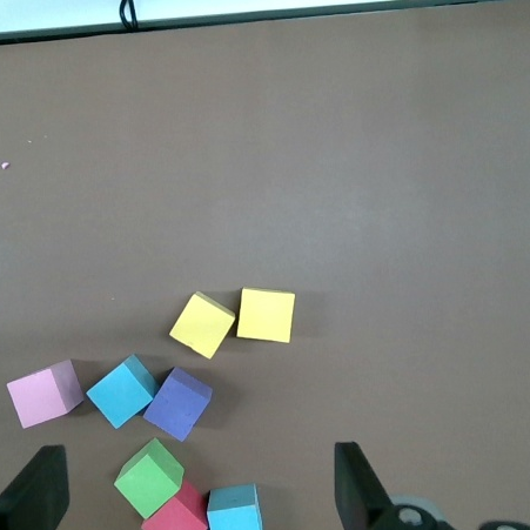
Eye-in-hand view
Q: If this photo were rotated 360 degrees, which side would the green cube at (149, 481) be on, left or right?
A: left
Q: If the robot shifts sideways to the camera's right, does it go away from or toward the pink block at (47, 394)?
A: away from
Q: Which of the two gets the larger horizontal pixel coordinate, the light blue cube at (128, 388) or the pink block at (47, 394)?
A: the light blue cube
Q: If the green cube at (149, 481) slid sideways at a constant speed, which way, right or left, would get it out of the photo later?
A: right
Q: To close the horizontal gap between the light blue cube at (128, 388) and the gripper by moving only the light blue cube at (128, 388), should it be shifted left or right?
A: right
